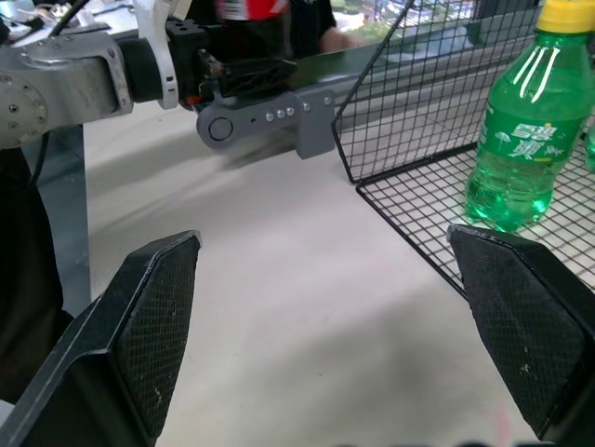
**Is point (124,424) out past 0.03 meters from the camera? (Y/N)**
Y

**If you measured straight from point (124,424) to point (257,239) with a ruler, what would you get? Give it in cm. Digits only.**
22.6

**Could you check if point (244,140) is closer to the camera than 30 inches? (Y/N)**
Y

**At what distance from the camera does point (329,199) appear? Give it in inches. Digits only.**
12.7

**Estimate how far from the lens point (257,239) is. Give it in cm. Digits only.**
28.8

